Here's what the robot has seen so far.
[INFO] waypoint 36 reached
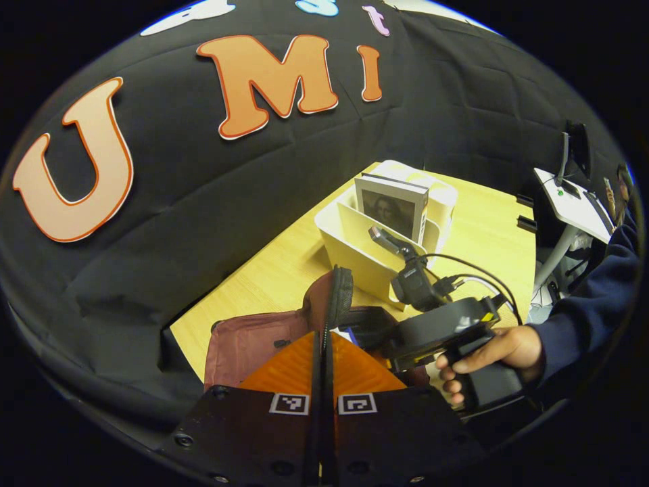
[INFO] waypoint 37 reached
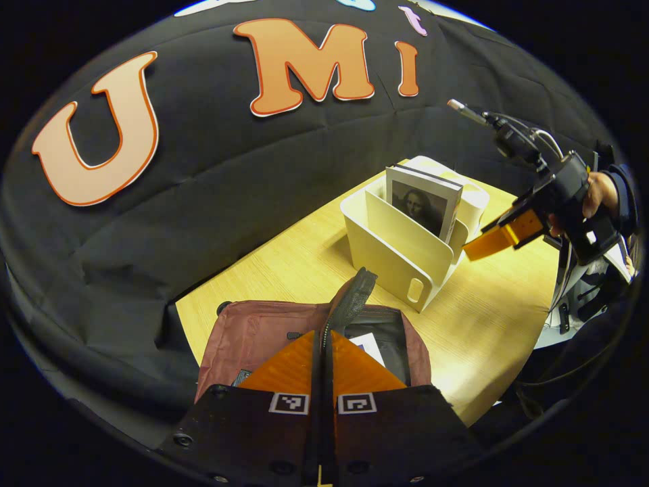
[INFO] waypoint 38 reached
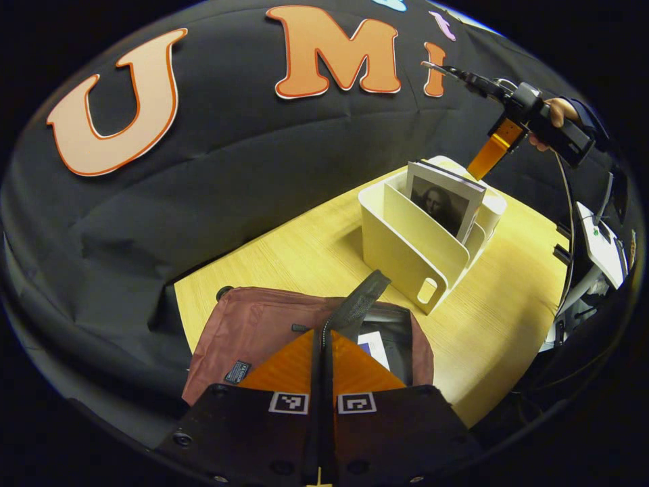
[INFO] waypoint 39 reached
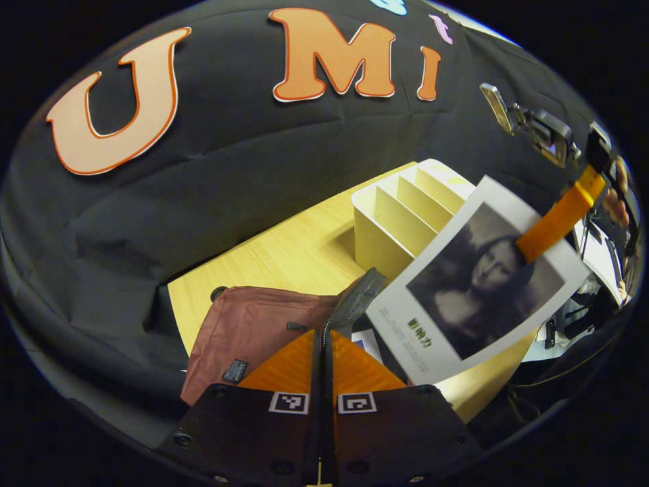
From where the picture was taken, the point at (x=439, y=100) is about 0.596 metres away.
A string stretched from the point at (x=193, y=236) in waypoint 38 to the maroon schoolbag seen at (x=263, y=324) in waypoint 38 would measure 0.300 metres.
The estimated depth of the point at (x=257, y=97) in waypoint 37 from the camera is 0.301 metres.
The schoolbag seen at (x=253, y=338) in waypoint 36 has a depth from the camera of 0.340 metres.
